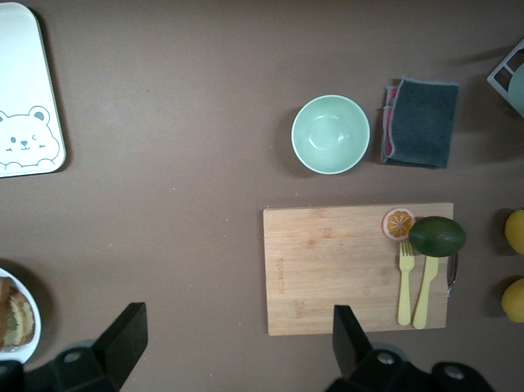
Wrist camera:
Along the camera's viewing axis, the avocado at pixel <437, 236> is 0.49 m out.
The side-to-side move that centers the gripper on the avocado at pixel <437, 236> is 0.29 m to the right.
